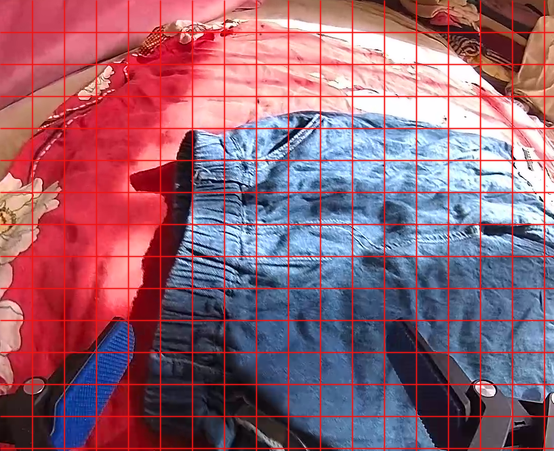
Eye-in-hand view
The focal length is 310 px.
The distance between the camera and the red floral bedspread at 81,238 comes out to 184 mm.
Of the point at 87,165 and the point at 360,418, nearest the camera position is the point at 360,418.
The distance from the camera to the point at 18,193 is 211 mm.
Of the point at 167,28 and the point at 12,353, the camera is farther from the point at 167,28.
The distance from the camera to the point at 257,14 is 738 mm.
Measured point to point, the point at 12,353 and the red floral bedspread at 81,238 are 94 mm apart.
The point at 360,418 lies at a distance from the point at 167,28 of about 571 mm.
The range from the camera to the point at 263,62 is 413 mm.
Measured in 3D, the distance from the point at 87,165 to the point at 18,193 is 74 mm.
